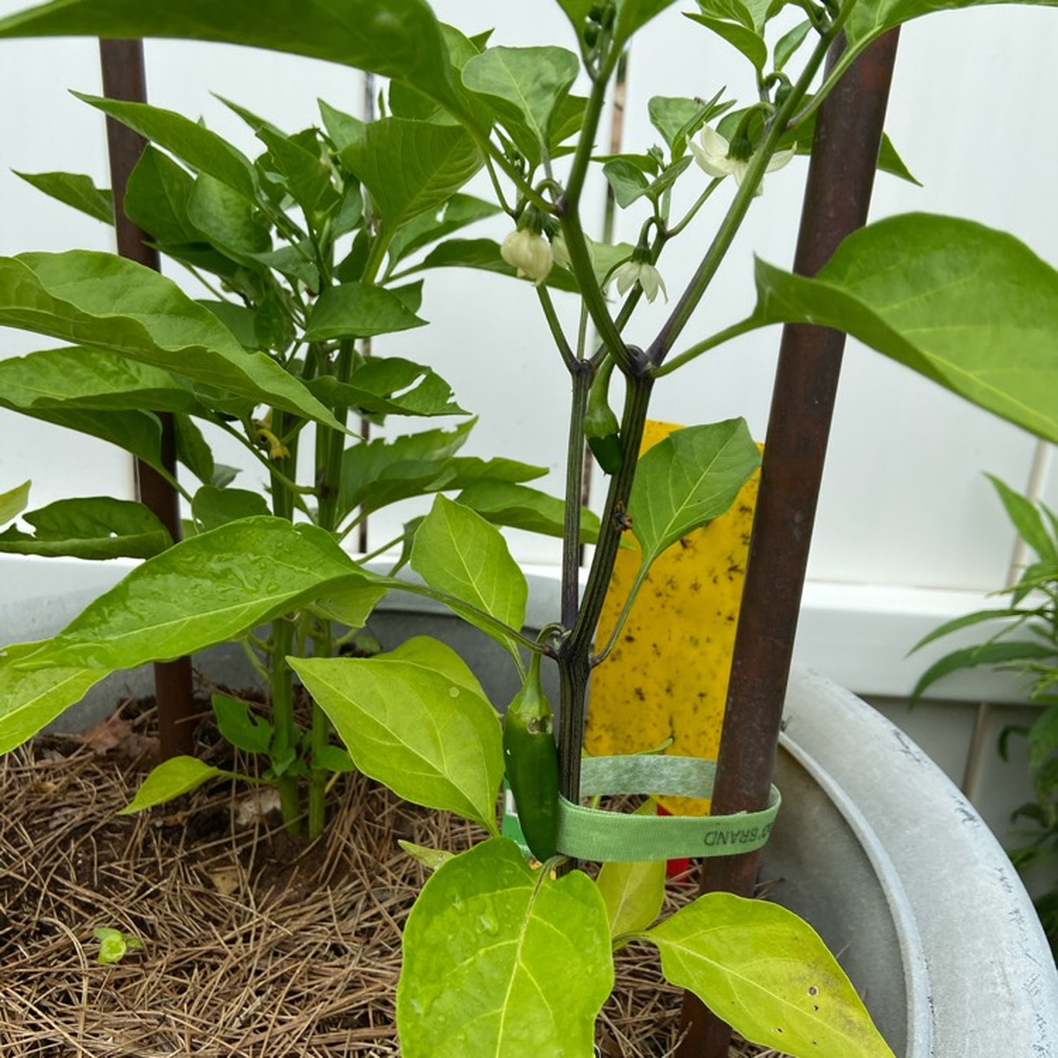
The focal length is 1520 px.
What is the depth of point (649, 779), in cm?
45.6
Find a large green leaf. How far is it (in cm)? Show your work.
Location: (203, 594)
Edge pixels: (26, 662), (336, 543)
Size in the image = sqrt((336 - 26)**2 + (662 - 543)**2) = 332 px
True size ~ 8.1 cm
Depth = focal length * true size / size in the image = 1520 * 8.1 / 332 = 37.1 cm
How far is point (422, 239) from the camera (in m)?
0.533
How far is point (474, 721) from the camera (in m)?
0.422
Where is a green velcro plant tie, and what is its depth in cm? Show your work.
Location: (656, 828)
Edge pixels: (560, 809), (772, 817)
Size in the image = sqrt((772 - 560)**2 + (817 - 809)**2) = 212 px
True size ~ 6.0 cm
Depth = focal length * true size / size in the image = 1520 * 6.0 / 212 = 43.0 cm
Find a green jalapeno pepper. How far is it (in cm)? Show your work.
Location: (533, 763)
Edge pixels: (533, 655), (540, 859)
Size in the image = sqrt((540 - 533)**2 + (859 - 655)**2) = 204 px
True size ~ 5.5 cm
Depth = focal length * true size / size in the image = 1520 * 5.5 / 204 = 41.0 cm
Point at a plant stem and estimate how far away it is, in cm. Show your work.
Location: (596, 586)
Edge pixels: (562, 789), (642, 361)
Size in the image = sqrt((642 - 562)**2 + (789 - 361)**2) = 435 px
True size ~ 11.4 cm
Depth = focal length * true size / size in the image = 1520 * 11.4 / 435 = 39.8 cm
